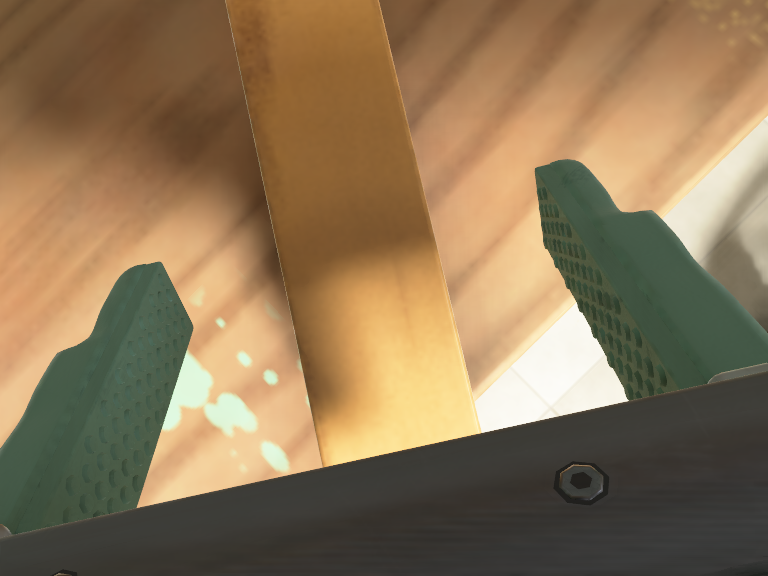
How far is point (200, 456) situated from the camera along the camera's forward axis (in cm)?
25.0

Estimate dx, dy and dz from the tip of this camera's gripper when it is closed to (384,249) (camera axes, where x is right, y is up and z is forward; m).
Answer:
(0.007, 0.001, 0.012)

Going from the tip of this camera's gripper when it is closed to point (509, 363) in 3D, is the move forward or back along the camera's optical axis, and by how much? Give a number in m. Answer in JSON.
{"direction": "forward", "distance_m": 0.090}

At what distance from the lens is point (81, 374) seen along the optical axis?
116 millimetres

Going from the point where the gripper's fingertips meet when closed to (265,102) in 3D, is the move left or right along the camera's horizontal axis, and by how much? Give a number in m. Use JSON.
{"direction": "left", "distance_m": 0.024}

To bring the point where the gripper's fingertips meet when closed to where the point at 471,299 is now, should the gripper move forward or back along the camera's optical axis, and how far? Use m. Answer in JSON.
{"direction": "forward", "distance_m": 0.093}

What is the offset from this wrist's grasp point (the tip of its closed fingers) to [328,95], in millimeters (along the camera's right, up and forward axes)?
(-7, 41, 17)

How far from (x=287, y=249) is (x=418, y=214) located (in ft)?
0.113

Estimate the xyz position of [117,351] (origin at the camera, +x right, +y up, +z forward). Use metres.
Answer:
(-0.049, -0.012, 0.122)

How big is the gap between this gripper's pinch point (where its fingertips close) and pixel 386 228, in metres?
0.016

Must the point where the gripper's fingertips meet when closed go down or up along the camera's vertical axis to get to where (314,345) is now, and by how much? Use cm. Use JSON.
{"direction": "down", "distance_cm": 2.3}

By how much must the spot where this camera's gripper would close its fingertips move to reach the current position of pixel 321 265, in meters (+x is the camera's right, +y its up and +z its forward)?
(-0.009, -0.003, 0.013)

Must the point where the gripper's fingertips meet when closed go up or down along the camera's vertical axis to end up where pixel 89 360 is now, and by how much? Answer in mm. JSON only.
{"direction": "down", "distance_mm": 22}

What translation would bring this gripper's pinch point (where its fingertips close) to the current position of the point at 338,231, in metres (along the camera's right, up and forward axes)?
(-0.005, 0.006, 0.013)

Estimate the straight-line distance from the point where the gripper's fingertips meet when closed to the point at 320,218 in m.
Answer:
0.019

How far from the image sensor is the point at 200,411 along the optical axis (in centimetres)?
25.2

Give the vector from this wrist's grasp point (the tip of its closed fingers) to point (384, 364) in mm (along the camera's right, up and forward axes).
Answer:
(7, -27, 9)

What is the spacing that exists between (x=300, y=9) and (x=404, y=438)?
11.4 cm

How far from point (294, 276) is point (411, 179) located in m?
0.038

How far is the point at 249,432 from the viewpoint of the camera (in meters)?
0.249
